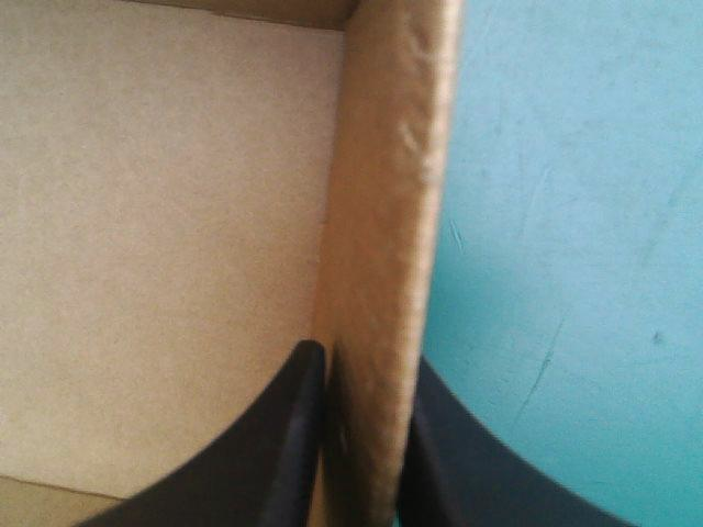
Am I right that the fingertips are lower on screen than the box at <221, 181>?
Yes.
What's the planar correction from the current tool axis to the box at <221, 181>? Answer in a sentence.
The planar move that aligns the end effector with the box at <221, 181> is 45 millimeters left and 26 millimeters up.
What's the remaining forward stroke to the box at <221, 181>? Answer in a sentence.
Along where the gripper points, the separation between its tips and the box at <221, 181> is 76 millimeters.
